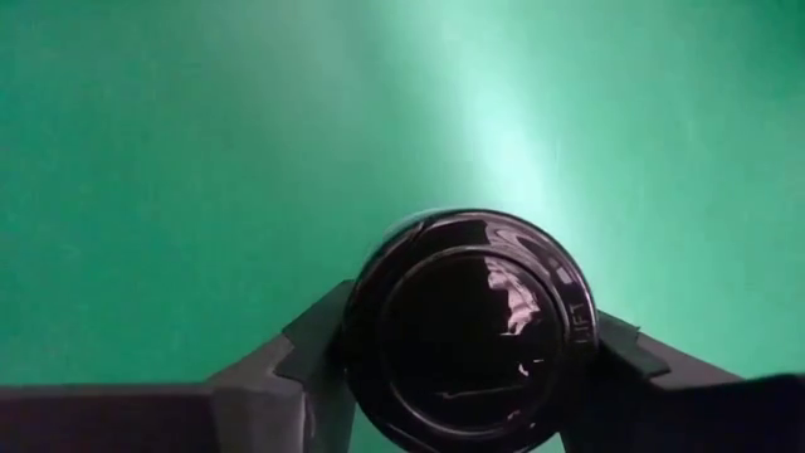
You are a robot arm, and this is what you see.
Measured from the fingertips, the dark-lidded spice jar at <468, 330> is 4 cm away.
